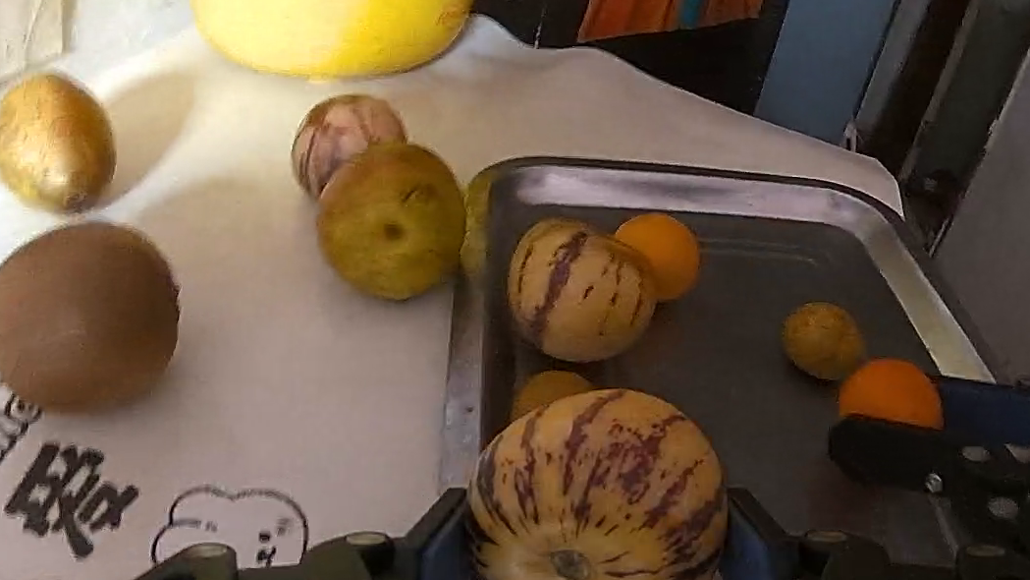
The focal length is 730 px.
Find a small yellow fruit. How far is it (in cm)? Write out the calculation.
Location: (825, 339)
Edges: (796, 368), (850, 314)
Apparent span = √((850 - 796)² + (368 - 314)²) = 76 px
Physical span ≈ 2.7 cm
Distance = focal length · physical span / apparent span = 730 · 2.7 / 76 = 25.9 cm
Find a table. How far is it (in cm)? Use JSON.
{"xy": [275, 357], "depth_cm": 21.1}
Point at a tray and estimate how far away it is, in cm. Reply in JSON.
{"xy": [795, 209], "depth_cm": 33.6}
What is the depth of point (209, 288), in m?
0.227
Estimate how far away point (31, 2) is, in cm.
25.7
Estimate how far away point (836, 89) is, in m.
1.756
